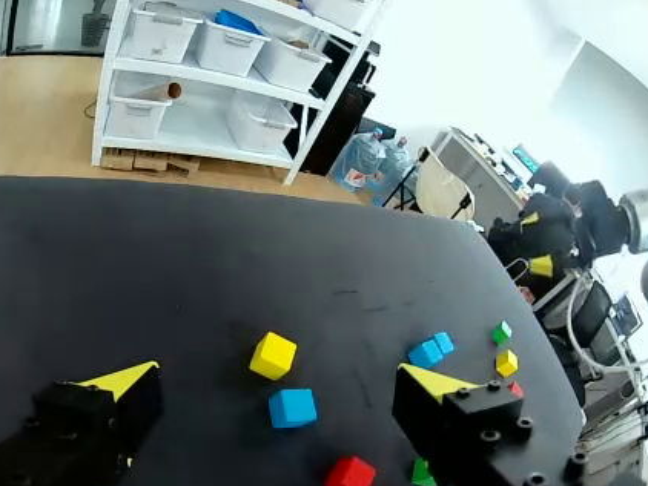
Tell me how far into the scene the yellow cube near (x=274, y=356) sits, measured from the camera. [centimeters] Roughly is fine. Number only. 27
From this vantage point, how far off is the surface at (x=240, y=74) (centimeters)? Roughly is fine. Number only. 129
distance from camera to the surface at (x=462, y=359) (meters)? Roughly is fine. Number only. 0.46
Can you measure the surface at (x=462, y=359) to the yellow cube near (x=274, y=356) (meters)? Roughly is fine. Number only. 0.34
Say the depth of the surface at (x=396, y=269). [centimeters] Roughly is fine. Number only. 53
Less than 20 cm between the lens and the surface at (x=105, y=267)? no
